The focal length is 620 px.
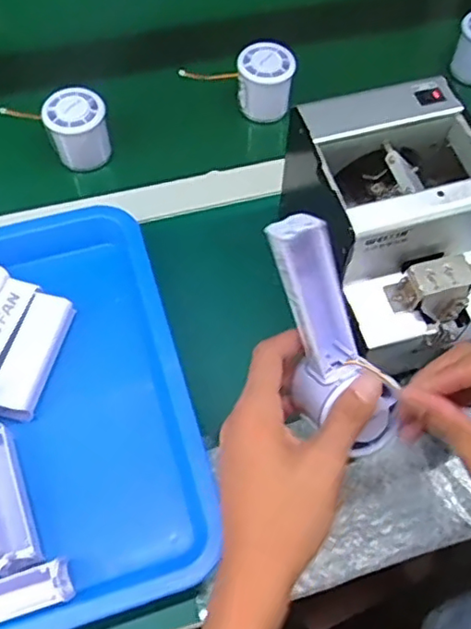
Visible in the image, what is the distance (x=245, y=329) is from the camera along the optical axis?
63.0cm

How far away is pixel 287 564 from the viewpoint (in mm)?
315

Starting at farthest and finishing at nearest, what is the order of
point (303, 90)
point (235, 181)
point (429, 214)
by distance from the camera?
point (303, 90) > point (235, 181) > point (429, 214)

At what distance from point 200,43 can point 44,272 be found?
43.2 cm

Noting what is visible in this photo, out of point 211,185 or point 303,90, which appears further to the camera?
point 303,90

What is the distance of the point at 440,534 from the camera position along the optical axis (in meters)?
0.451

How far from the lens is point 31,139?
0.722 metres

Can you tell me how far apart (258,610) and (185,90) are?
0.523 m

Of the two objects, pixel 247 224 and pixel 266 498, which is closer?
pixel 266 498

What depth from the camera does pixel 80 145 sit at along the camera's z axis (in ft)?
2.011

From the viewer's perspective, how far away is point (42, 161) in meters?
0.738

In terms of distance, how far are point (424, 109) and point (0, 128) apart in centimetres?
48.7

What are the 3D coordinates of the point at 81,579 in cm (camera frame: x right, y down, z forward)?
(-10.8, 18.6, 43.4)

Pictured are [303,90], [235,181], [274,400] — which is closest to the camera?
[274,400]

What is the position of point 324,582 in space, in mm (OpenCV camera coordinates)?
(64, 192, 437)

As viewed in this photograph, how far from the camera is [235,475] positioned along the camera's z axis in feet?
1.123

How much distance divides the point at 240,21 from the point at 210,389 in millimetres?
505

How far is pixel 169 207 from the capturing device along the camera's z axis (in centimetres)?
63.4

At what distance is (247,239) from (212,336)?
10.2cm

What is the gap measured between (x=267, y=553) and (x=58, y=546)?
19.5 centimetres

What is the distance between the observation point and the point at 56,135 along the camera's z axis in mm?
603

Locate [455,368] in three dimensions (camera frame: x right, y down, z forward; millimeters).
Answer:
(124, 31, 342)

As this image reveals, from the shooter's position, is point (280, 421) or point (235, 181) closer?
point (280, 421)
